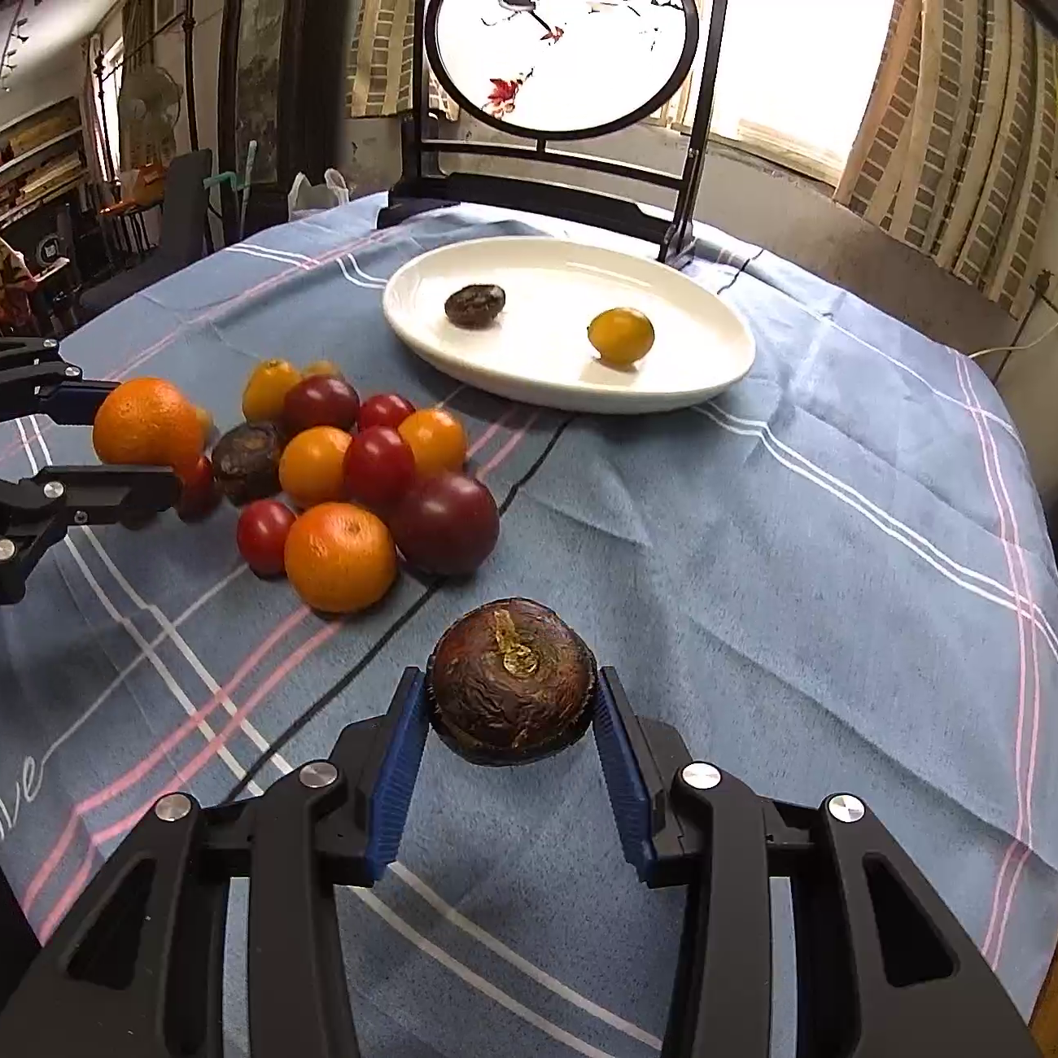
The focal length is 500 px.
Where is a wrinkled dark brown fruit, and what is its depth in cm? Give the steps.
Location: (509, 676)
Edge pixels: (430, 695), (596, 668)
Apparent size = √((596 - 430)² + (695 - 668)²) = 168 px
Actual size ≈ 3.9 cm
Depth = focal length · actual size / apparent size = 500 · 3.9 / 168 = 11.6 cm
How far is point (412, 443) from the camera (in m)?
0.214
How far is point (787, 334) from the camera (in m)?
0.386
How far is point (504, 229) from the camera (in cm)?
47.8
